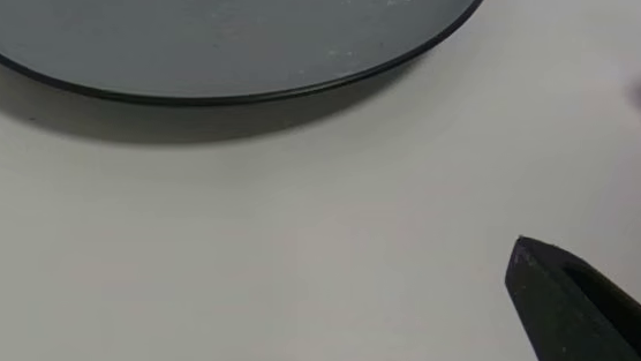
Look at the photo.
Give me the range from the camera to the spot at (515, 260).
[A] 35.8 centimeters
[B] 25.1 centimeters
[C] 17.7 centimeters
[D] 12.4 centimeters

D

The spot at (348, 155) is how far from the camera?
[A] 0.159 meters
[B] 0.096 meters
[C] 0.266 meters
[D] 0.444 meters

C

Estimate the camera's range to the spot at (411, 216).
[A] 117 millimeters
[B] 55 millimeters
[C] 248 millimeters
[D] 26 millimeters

C

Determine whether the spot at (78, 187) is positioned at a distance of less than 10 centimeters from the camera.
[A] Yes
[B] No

B

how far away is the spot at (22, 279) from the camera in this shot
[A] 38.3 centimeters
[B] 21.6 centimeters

B

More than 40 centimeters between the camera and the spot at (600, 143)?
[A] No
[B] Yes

A

